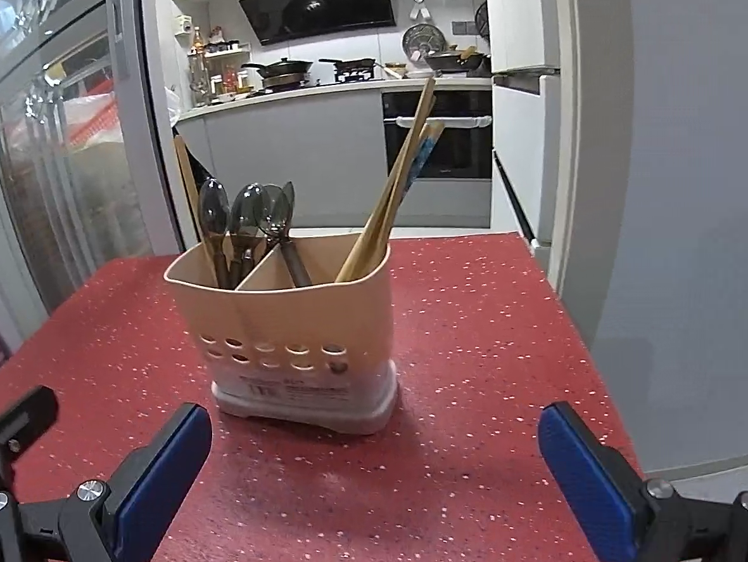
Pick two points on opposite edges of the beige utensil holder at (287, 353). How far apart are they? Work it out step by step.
Physical size ≈ 12.8 cm
Opposite edges: (276, 249), (286, 419)
Size in pixels = √((286 − 276)² + (419 − 249)²) = 170 px
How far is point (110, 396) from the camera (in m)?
0.328
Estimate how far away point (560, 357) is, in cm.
33.0
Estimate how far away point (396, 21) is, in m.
1.881
